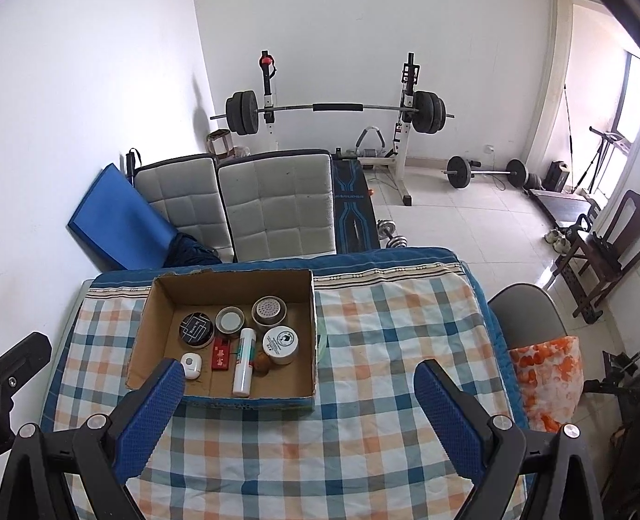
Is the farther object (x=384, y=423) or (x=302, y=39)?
(x=302, y=39)

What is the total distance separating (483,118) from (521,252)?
1254mm

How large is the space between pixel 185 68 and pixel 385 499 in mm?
2155

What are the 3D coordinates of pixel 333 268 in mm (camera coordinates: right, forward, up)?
(31, 674, -21)

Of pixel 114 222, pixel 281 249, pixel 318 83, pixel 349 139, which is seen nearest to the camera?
pixel 114 222

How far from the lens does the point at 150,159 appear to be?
1.124 meters

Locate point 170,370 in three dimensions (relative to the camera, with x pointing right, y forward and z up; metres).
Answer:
(-0.056, 0.091, -0.041)

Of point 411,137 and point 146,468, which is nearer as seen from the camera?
point 146,468

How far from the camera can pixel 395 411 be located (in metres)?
0.457

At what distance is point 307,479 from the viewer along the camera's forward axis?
372 millimetres

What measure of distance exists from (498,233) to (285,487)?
2.161 meters

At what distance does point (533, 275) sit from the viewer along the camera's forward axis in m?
1.608

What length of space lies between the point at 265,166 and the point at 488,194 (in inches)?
85.81

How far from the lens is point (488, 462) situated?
0.178 feet

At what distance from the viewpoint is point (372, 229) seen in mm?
1672

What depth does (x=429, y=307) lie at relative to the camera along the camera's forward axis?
59.4 centimetres

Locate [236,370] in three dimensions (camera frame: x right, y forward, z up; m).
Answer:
(-0.154, 0.487, -0.205)

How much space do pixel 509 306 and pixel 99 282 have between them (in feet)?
3.644

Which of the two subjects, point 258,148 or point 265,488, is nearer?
point 265,488

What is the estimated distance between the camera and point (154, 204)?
101.7 centimetres

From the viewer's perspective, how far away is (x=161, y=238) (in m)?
1.007

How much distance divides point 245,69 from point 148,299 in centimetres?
197.7

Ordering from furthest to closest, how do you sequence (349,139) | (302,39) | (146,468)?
(349,139) → (302,39) → (146,468)
